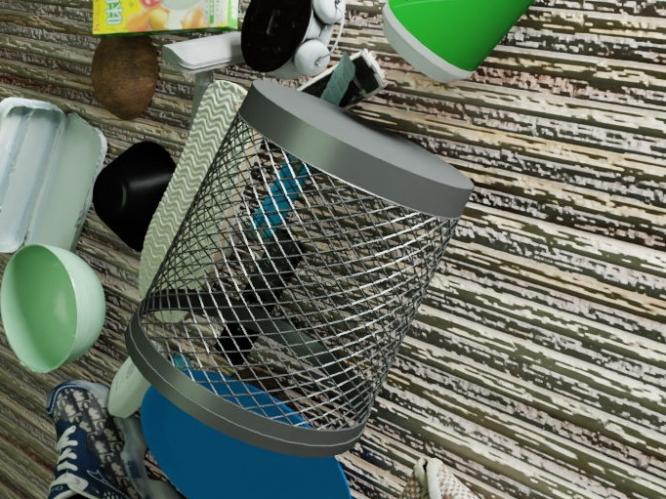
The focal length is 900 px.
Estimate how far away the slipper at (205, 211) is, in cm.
90.6
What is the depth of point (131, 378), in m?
0.97
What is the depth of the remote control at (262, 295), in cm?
88.7
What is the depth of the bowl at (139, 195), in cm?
98.7
